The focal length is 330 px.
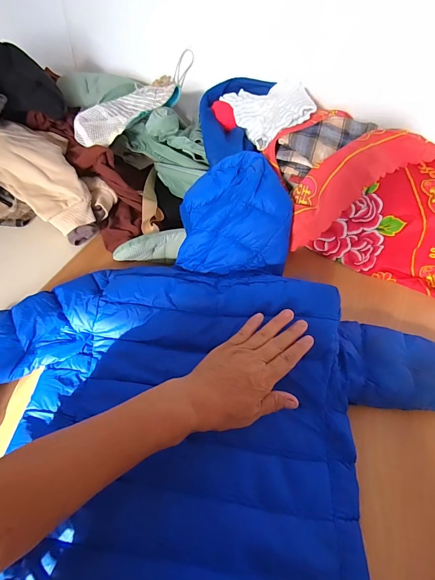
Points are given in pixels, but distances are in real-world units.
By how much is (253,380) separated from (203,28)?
681 millimetres

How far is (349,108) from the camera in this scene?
696 mm

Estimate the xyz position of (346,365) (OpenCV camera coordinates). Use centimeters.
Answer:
(16.5, 9.7, 42.7)

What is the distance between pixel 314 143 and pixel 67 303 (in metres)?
0.460

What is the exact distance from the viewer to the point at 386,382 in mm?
426

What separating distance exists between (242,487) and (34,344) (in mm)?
311

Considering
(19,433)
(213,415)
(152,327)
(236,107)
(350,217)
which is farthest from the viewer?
(236,107)

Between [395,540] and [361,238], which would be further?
[361,238]

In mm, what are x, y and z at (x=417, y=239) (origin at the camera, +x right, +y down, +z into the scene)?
(325, -83, 544)

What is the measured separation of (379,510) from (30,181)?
0.685 m

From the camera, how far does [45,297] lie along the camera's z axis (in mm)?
465

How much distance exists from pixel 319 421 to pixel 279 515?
0.109m

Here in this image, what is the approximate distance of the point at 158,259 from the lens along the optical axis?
1.820 feet

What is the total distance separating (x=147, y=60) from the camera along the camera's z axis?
2.424 ft

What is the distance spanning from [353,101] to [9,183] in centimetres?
68.1

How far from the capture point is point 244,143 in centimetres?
59.2

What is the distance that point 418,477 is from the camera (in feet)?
1.271

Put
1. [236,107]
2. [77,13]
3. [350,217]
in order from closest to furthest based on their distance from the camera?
[350,217] < [236,107] < [77,13]

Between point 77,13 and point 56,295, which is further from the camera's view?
point 77,13

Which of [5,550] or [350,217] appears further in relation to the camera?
[350,217]

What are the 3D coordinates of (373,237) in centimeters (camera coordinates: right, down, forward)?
(25.4, -8.6, 54.6)

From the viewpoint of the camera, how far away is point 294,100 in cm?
57.4

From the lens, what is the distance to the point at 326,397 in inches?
15.89
